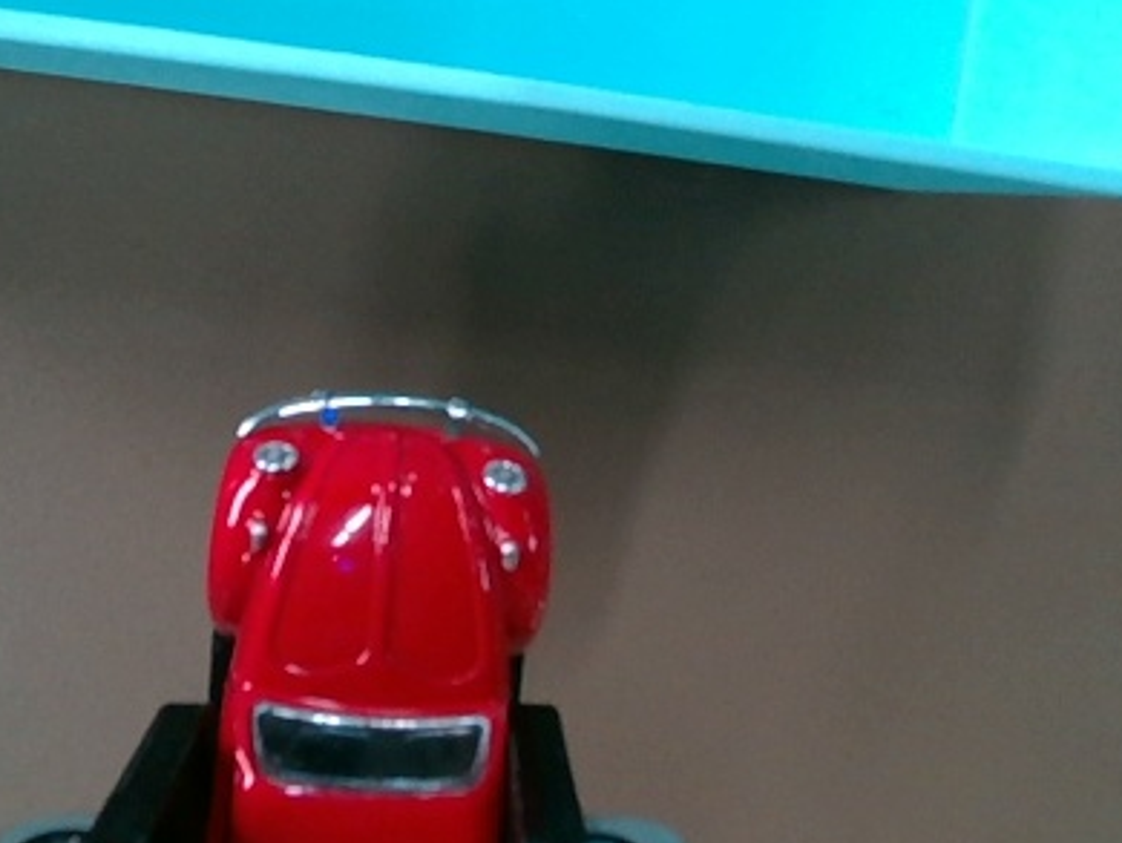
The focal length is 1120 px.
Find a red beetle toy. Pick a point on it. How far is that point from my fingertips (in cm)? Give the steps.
Where the fingertips would meet: pixel (362, 769), depth ≈ 16.4 cm
Red beetle toy: pixel (381, 533), depth ≈ 14.8 cm
Ahead = object depth − fingertip depth = 14.8 − 16.4 = -1.6 cm
Right of the fingertips ≈ 0.4 cm
Down from the fingertips ≈ -3.7 cm
Straight-line distance = √(ahead² + right² + down²) = √((-1.6)² + 0.4² + (-3.7)²) = 4.1 cm
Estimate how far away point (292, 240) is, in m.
0.259
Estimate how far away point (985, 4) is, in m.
0.265
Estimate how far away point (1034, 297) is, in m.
0.292
